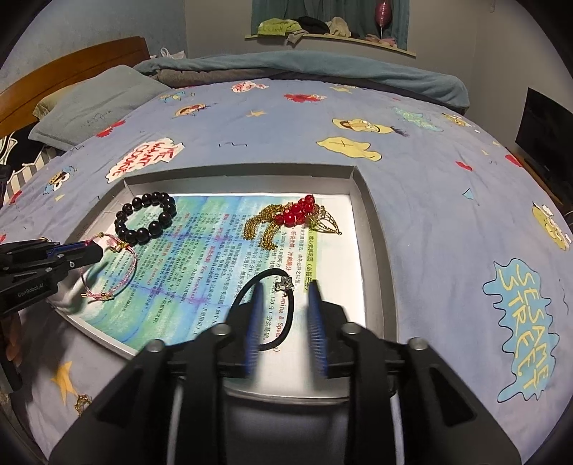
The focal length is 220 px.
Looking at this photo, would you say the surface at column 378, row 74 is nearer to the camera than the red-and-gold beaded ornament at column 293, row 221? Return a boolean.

false

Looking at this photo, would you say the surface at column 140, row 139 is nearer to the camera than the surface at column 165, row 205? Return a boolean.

false

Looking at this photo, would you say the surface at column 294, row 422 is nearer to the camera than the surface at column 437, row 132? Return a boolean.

true

